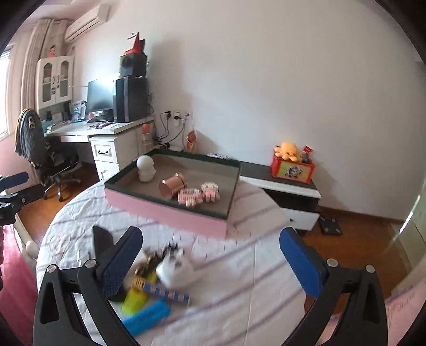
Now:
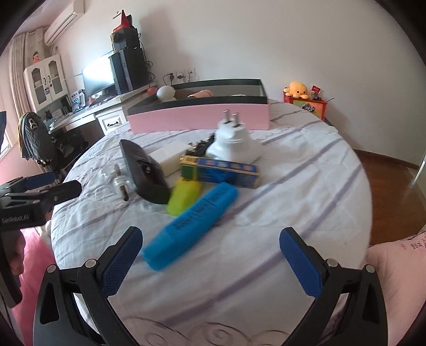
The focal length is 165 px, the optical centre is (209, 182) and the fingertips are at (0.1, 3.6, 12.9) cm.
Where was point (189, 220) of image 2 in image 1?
[133, 323]
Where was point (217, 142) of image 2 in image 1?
[162, 270]
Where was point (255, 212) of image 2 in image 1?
[179, 328]
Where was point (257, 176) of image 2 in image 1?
[188, 302]
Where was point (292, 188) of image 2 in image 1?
[213, 317]
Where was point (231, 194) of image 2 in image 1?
[164, 313]
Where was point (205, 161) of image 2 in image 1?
[148, 288]
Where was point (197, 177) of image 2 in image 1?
[143, 292]
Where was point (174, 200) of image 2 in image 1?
[126, 306]
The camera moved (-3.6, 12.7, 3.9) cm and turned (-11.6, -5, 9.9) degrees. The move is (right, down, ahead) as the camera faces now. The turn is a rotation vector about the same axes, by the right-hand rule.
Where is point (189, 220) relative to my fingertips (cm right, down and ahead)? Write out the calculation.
In image 1: (133, 323)
Lens distortion: too large to triangulate
Depth ~ 12.7 cm
Right of the camera ~ -1.6 cm
Down from the camera ~ 3.1 cm
Offset = (right, down, depth) - fingertips = (-1.6, 3.1, 12.7) - (0.1, 3.6, 12.9) = (-1.7, -0.5, -0.2) cm
Would the fingertips close on that exact spot? yes
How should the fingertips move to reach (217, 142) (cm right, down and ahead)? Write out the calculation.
In image 1: (162, 270)
Lens distortion: too large to triangulate
Depth ~ 17.5 cm
Right of the camera = (x - centre x) * depth / focal length = (217 - 209) * 17.5 / 165 = 0.8 cm
Down from the camera = (y - centre y) * depth / focal length = (142 - 182) * 17.5 / 165 = -4.2 cm
Offset = (right, down, depth) - fingertips = (0.8, -4.2, 17.5) - (0.1, 3.6, 12.9) = (0.7, -7.8, 4.6) cm
Would the fingertips close on that exact spot? no
